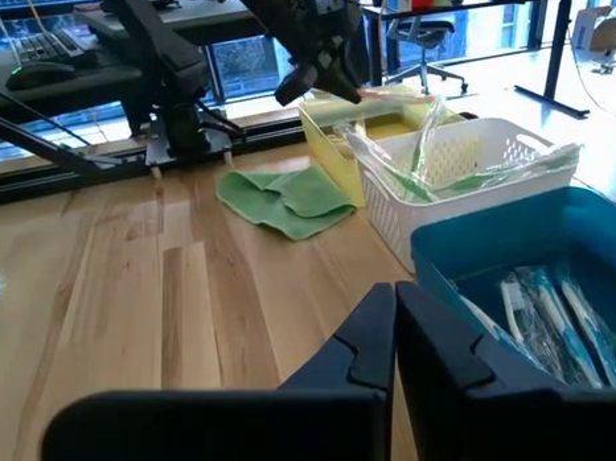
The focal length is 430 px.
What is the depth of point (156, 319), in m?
0.389
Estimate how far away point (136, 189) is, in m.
0.605
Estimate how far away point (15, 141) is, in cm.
56.3
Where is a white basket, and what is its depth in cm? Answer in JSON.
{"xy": [487, 141], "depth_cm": 51.9}
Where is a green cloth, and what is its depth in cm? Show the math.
Pixel: (295, 202)
Opposite edges: (233, 208), (347, 199)
Span in the image = √((347 - 233)² + (208 - 199)²) = 114 px
Physical span ≈ 14.6 cm
Distance from the camera = focal length × physical span / span in the image = 430 × 14.6 / 114 = 55.1 cm
